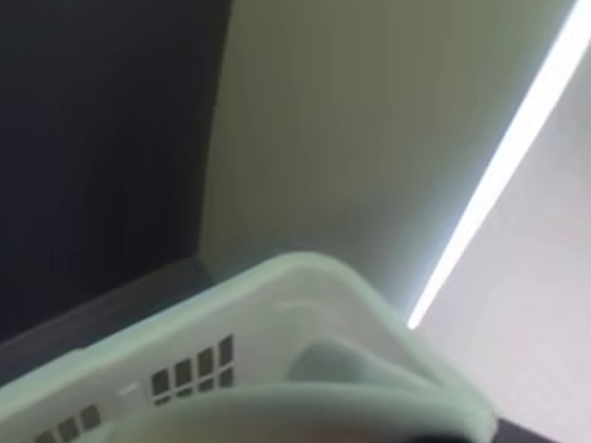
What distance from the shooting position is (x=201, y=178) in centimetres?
133.6

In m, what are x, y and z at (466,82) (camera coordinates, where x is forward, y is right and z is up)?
(0.705, 0.187, 0.158)

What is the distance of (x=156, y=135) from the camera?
1185mm

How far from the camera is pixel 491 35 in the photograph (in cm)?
65.8

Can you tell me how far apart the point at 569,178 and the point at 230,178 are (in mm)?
729

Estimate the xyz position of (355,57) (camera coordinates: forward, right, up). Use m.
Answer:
(0.850, 0.073, 0.217)

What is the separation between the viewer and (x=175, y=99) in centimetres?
115.0

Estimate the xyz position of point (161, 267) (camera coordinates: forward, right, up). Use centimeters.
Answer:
(144.2, -30.2, -9.8)

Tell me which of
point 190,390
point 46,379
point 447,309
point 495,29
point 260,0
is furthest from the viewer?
point 260,0

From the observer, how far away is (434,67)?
739 millimetres

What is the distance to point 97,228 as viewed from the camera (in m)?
1.260

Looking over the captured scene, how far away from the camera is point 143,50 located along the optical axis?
1.040 meters

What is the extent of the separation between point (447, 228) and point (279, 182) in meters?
0.373

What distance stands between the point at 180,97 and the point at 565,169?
2.413 feet

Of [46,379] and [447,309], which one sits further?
[447,309]

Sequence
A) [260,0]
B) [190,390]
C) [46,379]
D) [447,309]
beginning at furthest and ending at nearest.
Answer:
[260,0]
[447,309]
[190,390]
[46,379]

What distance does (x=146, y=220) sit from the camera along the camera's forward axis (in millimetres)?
1323

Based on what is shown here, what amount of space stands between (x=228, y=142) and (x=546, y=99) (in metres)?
0.695

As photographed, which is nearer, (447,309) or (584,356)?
(584,356)

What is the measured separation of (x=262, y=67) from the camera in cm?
104.2

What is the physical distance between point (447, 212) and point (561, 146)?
197 millimetres

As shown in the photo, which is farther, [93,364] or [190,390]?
[190,390]

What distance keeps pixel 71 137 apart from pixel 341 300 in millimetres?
727
